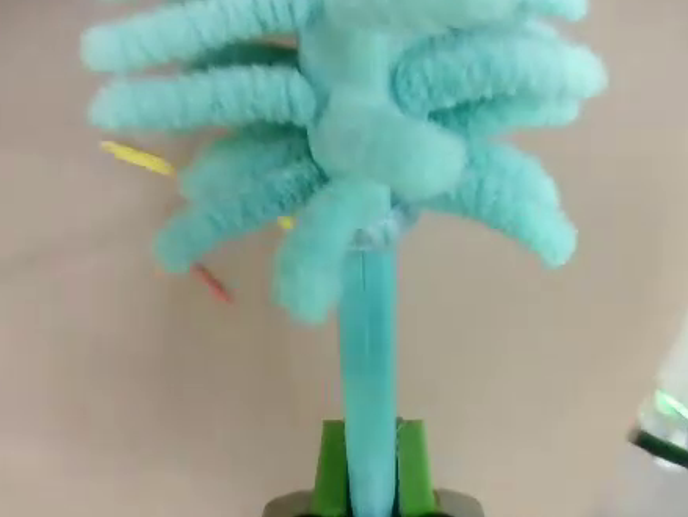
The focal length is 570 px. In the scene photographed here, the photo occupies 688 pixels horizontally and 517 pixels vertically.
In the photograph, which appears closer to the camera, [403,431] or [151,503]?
[403,431]

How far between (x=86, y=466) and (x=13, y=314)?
95mm

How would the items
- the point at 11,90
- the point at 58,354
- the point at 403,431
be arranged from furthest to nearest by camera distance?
the point at 58,354 → the point at 11,90 → the point at 403,431

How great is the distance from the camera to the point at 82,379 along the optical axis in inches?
10.27

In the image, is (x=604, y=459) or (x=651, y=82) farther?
(x=604, y=459)

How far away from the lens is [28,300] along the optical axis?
0.244 meters

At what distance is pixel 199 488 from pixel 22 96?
0.730ft

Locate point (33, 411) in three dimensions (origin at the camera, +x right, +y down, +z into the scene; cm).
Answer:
(-16.4, 7.7, 26.1)

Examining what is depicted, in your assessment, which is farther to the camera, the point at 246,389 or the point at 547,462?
the point at 547,462

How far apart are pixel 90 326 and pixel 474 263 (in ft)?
0.626

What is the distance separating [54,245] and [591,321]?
0.285 metres

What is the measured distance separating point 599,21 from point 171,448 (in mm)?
314

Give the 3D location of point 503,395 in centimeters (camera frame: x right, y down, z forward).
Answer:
(9.1, 7.7, 30.8)

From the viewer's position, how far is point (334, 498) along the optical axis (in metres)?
0.112

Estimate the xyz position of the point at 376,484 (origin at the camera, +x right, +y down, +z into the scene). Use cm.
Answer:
(0.7, 4.6, 10.9)

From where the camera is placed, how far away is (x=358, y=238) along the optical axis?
0.301ft

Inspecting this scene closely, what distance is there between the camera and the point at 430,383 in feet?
0.970

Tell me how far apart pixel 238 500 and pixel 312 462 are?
0.162ft

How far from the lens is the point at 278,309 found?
267mm

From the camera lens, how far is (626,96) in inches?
10.45

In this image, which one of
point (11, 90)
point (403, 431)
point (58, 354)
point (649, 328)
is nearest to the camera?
point (403, 431)

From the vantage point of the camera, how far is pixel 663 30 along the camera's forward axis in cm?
25.7

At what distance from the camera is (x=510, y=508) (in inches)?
13.36
